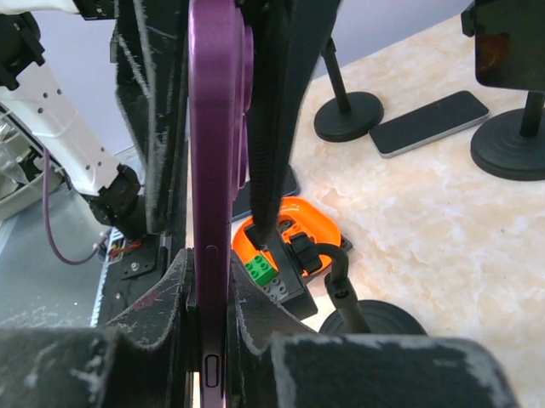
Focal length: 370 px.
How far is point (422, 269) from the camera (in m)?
0.406
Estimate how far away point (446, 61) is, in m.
0.601
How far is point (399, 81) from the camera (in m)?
0.625
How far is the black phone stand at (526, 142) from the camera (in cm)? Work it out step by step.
True size ≈ 8.8 cm
Opposite edges: (526, 101), (526, 180)
Size in the image = 180 - 101 = 79 px
Depth = focal length × true size / size in the image = 370 × 8.8 / 79 = 41.2 cm
